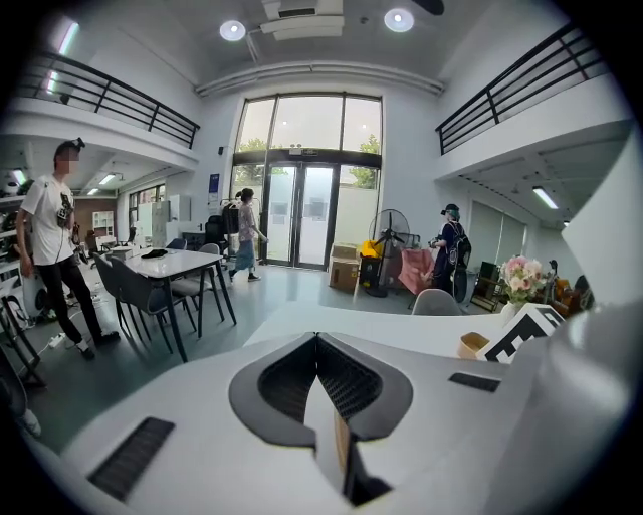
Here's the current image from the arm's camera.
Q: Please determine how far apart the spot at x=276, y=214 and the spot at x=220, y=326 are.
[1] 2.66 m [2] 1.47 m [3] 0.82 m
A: 1
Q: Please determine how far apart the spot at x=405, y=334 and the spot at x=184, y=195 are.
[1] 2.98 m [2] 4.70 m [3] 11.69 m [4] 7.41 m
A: 2
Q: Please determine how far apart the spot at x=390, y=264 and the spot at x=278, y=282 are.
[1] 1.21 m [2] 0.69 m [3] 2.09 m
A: 3
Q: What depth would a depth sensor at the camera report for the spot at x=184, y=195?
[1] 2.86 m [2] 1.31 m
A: 1
